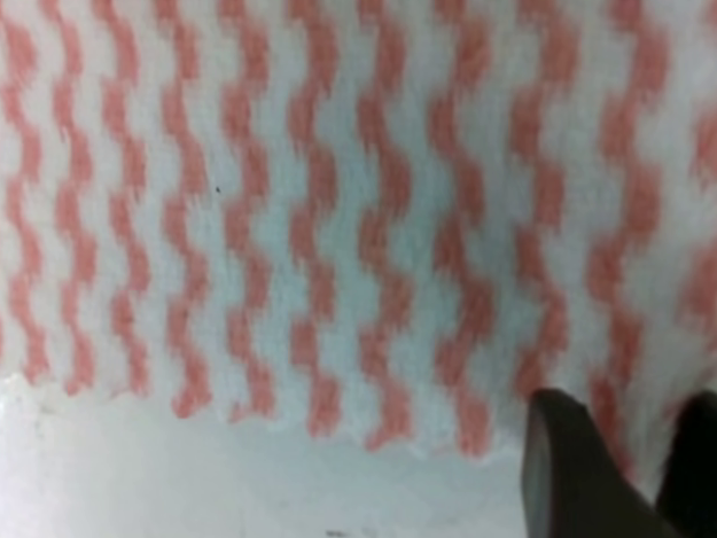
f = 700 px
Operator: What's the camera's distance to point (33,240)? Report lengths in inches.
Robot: approximately 6.2 in
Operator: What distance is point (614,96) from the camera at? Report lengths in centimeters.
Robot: approximately 11.4 cm
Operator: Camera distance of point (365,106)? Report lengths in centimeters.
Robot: approximately 12.7 cm
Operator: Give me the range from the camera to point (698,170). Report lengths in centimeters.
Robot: approximately 11.2 cm
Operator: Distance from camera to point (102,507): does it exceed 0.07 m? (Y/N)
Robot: Y
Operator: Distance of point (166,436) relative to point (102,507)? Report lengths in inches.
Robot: approximately 1.1 in
